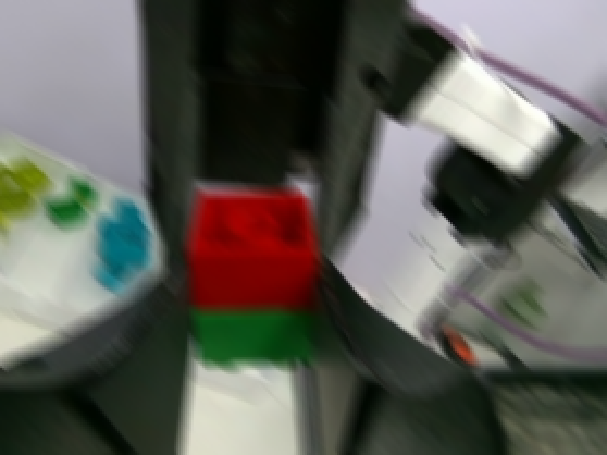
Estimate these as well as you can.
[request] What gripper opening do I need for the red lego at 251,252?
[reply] 3.1 cm
